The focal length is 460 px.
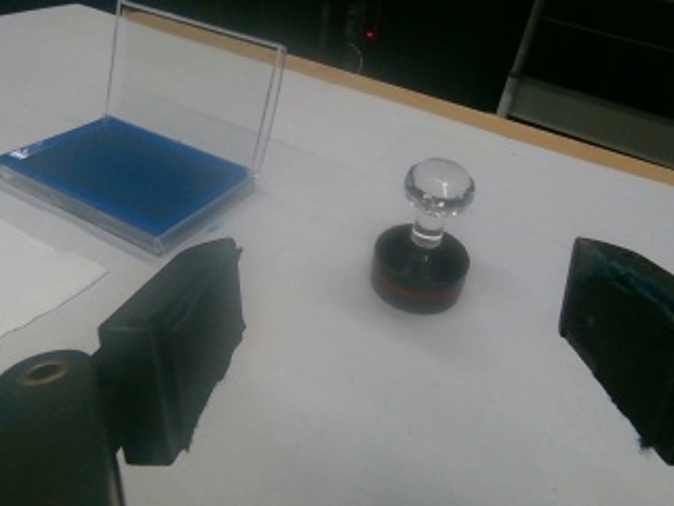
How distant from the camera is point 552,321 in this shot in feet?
0.815

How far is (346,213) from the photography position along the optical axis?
311 millimetres

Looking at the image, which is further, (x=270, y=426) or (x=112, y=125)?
(x=112, y=125)

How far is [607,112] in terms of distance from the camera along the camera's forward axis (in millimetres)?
1502

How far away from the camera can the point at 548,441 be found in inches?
7.59

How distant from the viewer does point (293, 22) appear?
1.559m

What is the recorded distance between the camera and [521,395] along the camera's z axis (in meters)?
0.210

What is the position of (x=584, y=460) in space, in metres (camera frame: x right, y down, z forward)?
(0.105, 0.088, 0.187)

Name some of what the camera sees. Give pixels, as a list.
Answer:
- clear knob (439, 188)

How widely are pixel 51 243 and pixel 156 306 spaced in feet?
0.775

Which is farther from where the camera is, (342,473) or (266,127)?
(266,127)

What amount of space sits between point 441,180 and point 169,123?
0.221 metres

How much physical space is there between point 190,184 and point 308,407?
6.62 inches

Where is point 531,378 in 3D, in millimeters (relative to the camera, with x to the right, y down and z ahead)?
(95, 61, 218)

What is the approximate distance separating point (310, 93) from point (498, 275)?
0.958 ft

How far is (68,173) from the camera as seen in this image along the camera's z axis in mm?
294

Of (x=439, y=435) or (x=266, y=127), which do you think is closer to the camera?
(x=439, y=435)

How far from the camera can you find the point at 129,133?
340mm
